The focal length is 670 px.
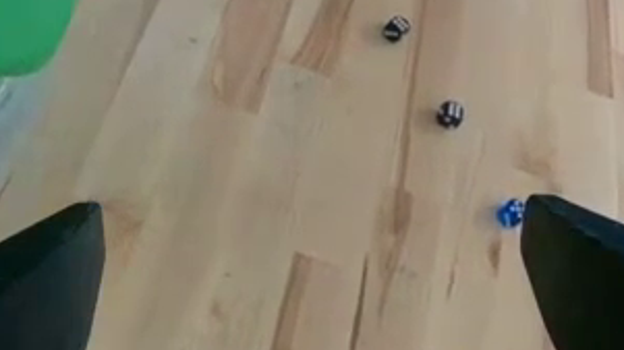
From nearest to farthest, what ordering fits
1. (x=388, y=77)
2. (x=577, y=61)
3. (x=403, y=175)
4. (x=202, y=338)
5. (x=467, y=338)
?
(x=202, y=338), (x=467, y=338), (x=403, y=175), (x=388, y=77), (x=577, y=61)

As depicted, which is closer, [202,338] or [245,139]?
[202,338]

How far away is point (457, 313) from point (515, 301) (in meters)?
0.04

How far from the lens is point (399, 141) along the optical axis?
1.502 ft

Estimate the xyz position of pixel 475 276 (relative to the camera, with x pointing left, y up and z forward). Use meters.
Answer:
(-0.101, -0.062, 0.433)

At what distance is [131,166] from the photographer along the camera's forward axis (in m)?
0.39

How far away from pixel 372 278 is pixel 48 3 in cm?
27.6

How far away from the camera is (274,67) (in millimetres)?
451

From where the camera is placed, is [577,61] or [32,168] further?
[577,61]

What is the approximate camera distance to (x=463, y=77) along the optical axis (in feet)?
1.65

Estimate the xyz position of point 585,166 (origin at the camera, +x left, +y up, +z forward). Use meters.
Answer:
(-0.197, 0.007, 0.502)

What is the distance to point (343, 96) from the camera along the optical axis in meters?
0.46

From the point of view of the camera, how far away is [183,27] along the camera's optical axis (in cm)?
44.1

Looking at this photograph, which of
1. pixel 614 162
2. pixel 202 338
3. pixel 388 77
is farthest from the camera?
pixel 614 162

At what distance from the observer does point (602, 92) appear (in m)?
0.54

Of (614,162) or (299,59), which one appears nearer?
(299,59)

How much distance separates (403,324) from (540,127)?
0.19 metres

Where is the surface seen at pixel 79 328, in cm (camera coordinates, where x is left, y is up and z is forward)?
(3.3, -2.1, 9.5)

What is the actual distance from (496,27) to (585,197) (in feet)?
0.48

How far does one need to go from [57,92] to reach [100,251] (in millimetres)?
318

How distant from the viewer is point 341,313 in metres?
0.39

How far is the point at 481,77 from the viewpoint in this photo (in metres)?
0.51

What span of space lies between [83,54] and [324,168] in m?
0.17
